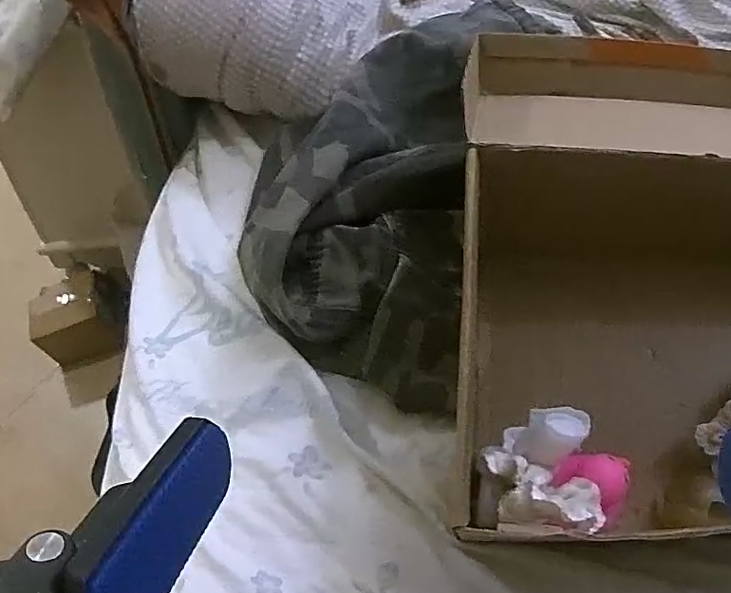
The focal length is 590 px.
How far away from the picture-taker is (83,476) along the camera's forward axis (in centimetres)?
85.5

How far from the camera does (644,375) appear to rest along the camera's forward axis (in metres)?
0.311

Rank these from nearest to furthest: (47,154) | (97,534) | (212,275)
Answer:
(97,534), (212,275), (47,154)

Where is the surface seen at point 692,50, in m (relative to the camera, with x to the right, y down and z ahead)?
(0.251, -0.193, 0.376)

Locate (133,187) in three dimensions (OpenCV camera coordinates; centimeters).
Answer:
(-36.3, -15.9, 84.3)

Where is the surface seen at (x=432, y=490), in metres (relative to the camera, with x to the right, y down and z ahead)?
(0.033, 0.103, 0.299)

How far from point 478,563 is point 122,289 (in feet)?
3.041

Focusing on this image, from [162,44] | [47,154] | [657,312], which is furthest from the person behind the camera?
[47,154]

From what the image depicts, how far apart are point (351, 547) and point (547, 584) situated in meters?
0.099

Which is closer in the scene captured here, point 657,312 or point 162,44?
point 657,312

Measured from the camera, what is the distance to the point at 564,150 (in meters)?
0.268

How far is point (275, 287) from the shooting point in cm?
34.0

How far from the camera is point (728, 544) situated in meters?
0.244

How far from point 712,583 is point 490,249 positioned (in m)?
0.237

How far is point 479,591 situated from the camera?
0.846ft

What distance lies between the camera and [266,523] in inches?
11.67

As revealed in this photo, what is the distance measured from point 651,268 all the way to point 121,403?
1.208 feet

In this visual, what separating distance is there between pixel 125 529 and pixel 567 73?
0.431 metres

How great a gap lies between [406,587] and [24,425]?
0.938 metres

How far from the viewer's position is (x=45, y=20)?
0.604 m

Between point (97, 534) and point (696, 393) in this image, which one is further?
point (696, 393)

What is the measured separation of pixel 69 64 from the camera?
0.675 m

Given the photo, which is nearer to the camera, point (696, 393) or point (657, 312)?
point (696, 393)
